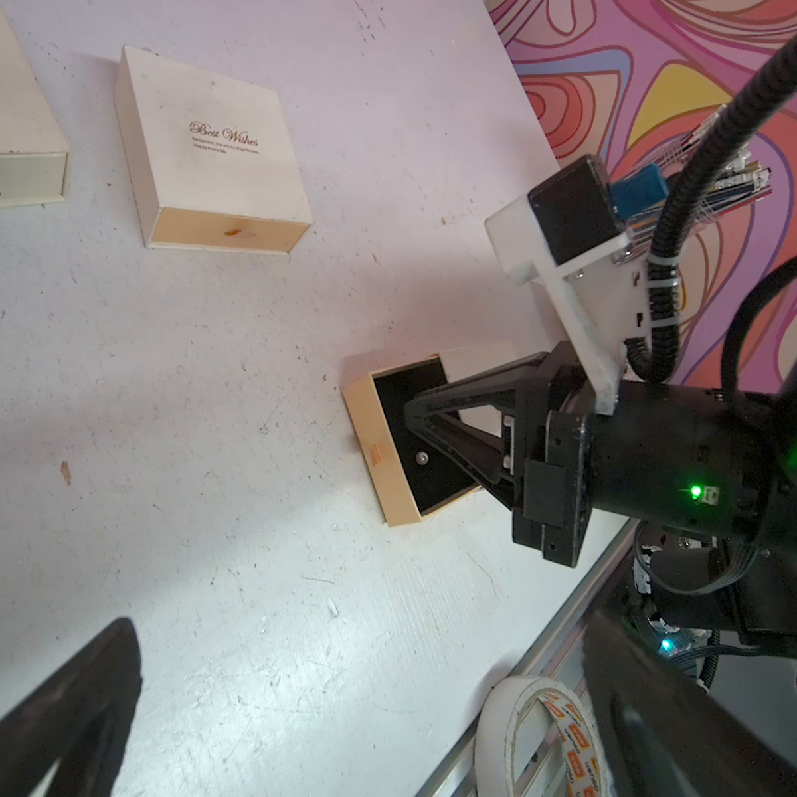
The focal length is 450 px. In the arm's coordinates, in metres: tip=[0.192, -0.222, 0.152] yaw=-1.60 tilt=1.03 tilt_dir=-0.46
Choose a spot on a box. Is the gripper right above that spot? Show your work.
Box: at (214, 170)
Where the gripper would land: (174, 623)
Offset right in the picture ~ -0.024 m (measured parallel to the ground, though from here the point appears right of the landing spot)
Offset up in the picture ~ 0.210 m
Picture right, in the arm's axes = (cos(yaw), sin(yaw)) = (cos(-1.60), sin(-1.60)) = (-0.029, -1.000)
Picture up, in the arm's axes = (-sin(yaw), cos(yaw)) = (1.000, -0.029)
Move = offset right * picture right + offset up * picture up = -0.024 * (-0.029, -1.000) + 0.210 * (1.000, -0.029) = (0.211, 0.018) m
Target = tip + move = (0.192, -0.222) + (0.211, 0.018) = (0.403, -0.204) m
Length of the move = sqrt(0.211**2 + 0.018**2) = 0.212 m
Lined up (within 0.02 m)? 0.212 >= 0.02, so no
